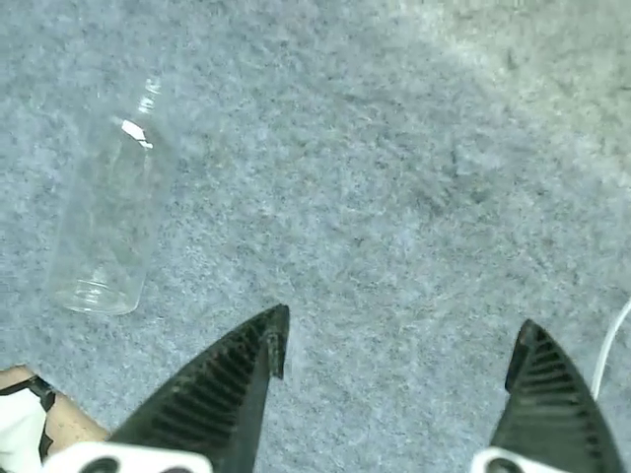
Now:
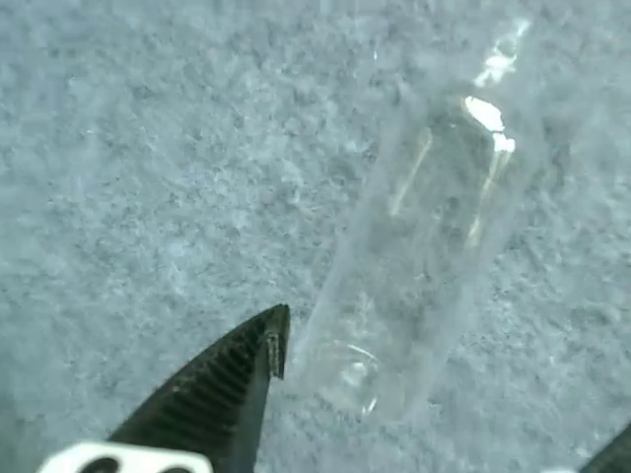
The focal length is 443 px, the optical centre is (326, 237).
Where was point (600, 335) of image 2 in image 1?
[253, 261]
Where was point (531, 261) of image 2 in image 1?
[209, 219]
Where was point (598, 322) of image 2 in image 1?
[250, 253]
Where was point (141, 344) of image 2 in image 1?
out of view
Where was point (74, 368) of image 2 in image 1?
out of view
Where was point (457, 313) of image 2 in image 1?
[169, 259]
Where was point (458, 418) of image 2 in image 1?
[178, 327]
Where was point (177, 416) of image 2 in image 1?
on the gripper
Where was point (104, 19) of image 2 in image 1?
out of view
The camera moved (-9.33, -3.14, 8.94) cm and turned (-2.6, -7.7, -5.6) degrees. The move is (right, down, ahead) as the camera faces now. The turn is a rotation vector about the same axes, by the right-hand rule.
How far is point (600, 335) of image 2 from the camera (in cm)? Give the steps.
In image 1: (253, 261)
Lens distortion: small
Corrected for the turn = (253, 261) rotated by (2.6, 7.7, 5.6) degrees = (312, 236)
Disparity in x = 312 − 600 = -288 px
Pixels from centre = 312 − 326 = -14 px
Depth = (focal length × move right − pixels from centre × move ahead) ÷ disparity = (443 × (-9.33) − (-14) × 8.94) ÷ (-288) = (-4133.19 − (-125.16)) ÷ (-288) = -4008.03 ÷ (-288) = 13.9 cm
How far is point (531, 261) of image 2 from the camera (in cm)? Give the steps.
In image 1: (209, 219)
Lens distortion: small
Corrected for the turn = (209, 219) rotated by (2.6, 7.7, 5.6) degrees = (274, 191)
Disparity in x = 274 − 531 = -257 px
Pixels from centre = 274 − 326 = -52 px
Depth = (focal length × move right − pixels from centre × move ahead) ÷ disparity = (443 × (-9.33) − (-52) × 8.94) ÷ (-257) = (-4133.19 − (-464.88)) ÷ (-257) = -3668.31 ÷ (-257) = 14.3 cm
